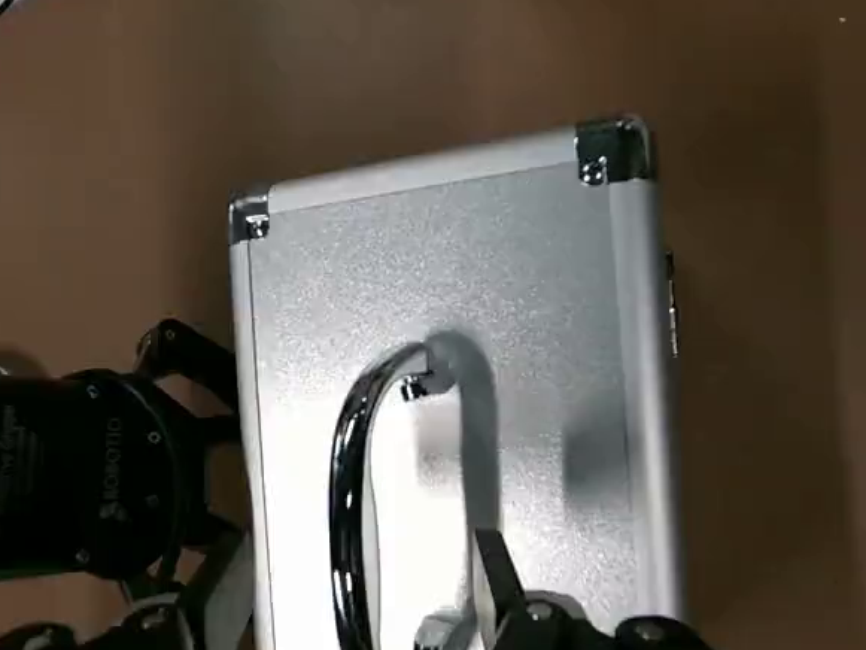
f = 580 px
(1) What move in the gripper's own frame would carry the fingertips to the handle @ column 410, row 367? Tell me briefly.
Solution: The handle @ column 410, row 367 is 1.3 cm to the right, 4.5 cm up and 3.0 cm forward.
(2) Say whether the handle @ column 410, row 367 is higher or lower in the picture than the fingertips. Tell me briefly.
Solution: The handle @ column 410, row 367 is higher in the picture.
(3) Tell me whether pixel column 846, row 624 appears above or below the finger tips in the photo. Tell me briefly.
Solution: Pixel column 846, row 624 appears below the finger tips in the photo.
